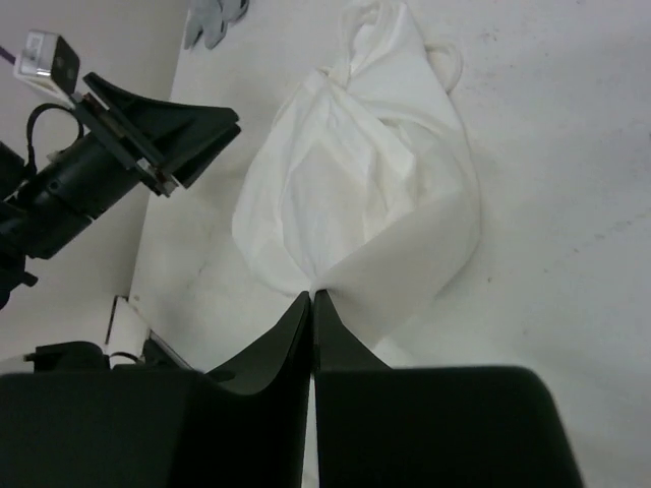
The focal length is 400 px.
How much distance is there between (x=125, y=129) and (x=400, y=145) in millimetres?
217

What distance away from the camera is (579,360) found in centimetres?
18.4

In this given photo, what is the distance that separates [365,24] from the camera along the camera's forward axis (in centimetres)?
33.4

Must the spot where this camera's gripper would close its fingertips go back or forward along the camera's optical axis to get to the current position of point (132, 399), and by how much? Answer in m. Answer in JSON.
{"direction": "back", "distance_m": 0.117}

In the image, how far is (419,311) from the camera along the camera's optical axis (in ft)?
0.830

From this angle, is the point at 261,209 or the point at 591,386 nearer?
the point at 591,386

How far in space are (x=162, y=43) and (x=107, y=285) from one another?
1.546 ft

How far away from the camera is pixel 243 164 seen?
18.13 inches

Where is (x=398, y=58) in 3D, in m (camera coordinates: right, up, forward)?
(0.053, 0.141, 0.297)

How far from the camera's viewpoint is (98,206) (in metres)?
0.339

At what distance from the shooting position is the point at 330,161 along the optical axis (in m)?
0.291

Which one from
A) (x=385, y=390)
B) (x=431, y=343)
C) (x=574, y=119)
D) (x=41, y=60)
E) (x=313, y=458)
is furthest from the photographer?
(x=41, y=60)

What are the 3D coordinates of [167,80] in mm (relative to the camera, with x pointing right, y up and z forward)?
(-310, 323, 769)

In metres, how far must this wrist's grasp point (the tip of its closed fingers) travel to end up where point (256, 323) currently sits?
0.256

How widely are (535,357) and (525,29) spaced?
0.599 feet

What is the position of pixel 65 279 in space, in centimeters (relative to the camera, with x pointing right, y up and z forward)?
(-46.4, -5.6, 70.3)

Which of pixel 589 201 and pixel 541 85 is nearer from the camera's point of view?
pixel 589 201

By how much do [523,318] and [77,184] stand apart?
33.6 centimetres

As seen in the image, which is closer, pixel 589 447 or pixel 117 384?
pixel 117 384

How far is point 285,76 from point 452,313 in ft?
1.014

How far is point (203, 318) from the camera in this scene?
1.573ft

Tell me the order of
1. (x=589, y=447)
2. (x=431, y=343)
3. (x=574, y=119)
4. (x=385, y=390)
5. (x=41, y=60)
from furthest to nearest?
1. (x=41, y=60)
2. (x=431, y=343)
3. (x=574, y=119)
4. (x=589, y=447)
5. (x=385, y=390)

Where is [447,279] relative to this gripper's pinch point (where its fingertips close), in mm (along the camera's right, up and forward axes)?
(71, 2, 73)

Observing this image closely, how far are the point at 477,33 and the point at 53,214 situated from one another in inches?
13.46

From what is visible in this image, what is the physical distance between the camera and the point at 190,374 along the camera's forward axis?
0.112ft

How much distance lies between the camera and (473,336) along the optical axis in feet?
0.735

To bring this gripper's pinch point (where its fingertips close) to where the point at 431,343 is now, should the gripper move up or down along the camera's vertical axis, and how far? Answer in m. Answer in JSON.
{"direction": "down", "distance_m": 0.039}
